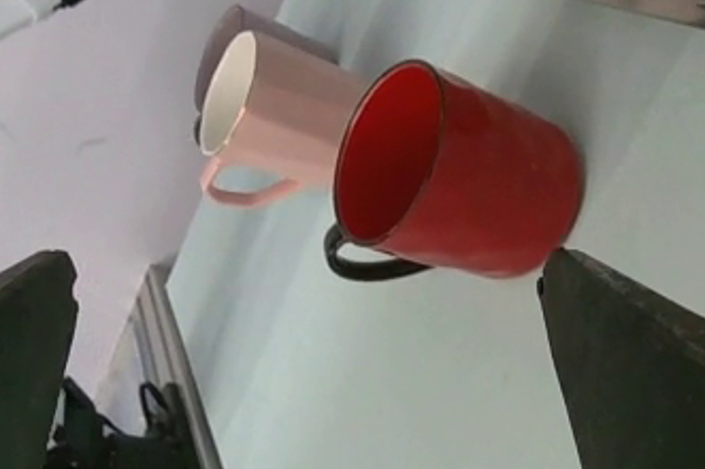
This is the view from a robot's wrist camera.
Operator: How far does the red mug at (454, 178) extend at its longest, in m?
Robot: Approx. 0.117 m.
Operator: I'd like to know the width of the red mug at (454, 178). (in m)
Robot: Approx. 0.082 m.
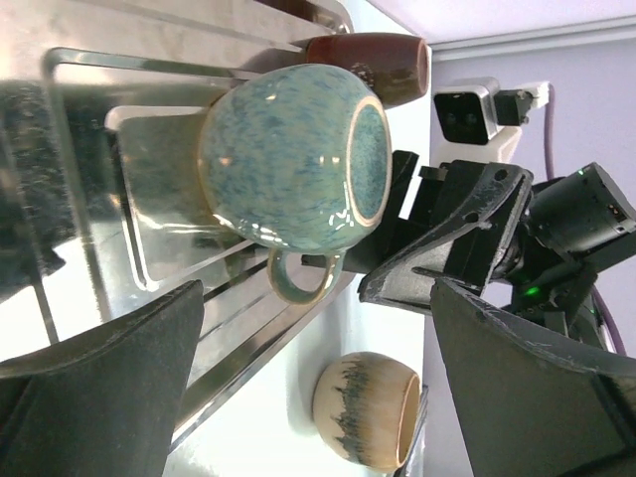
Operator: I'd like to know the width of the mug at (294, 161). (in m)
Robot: Approx. 0.107 m.
